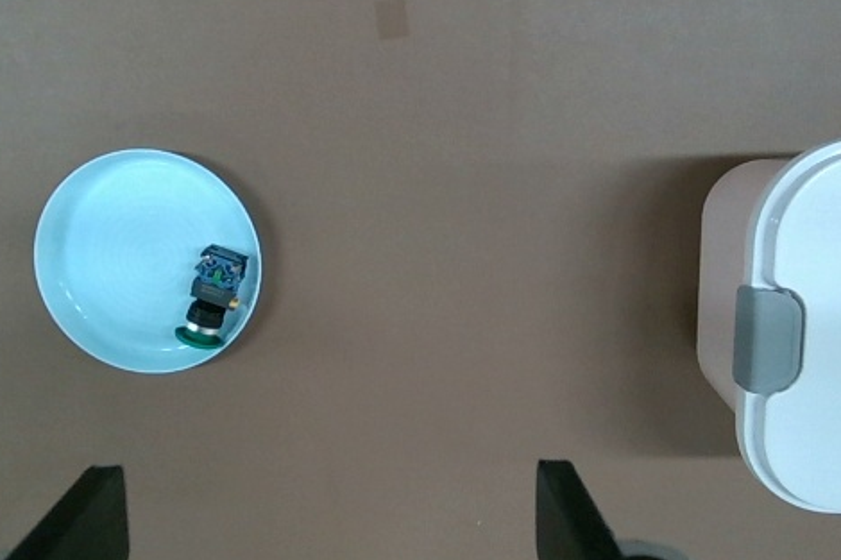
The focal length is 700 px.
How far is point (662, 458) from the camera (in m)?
0.588
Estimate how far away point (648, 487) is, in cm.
59.2
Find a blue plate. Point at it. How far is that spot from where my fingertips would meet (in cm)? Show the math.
Where the fingertips would meet: at (336, 475), depth ≈ 16.4 cm
Blue plate: at (129, 222), depth ≈ 56.7 cm
Ahead = object depth − fingertip depth = 56.7 − 16.4 = 40.3 cm
Right of the fingertips ≈ -19.4 cm
Down from the fingertips ≈ -5.5 cm
Straight-line distance = √(ahead² + right² + down²) = √(40.3² + (-19.4)² + (-5.5)²) = 45.1 cm
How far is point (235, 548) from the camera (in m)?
0.613
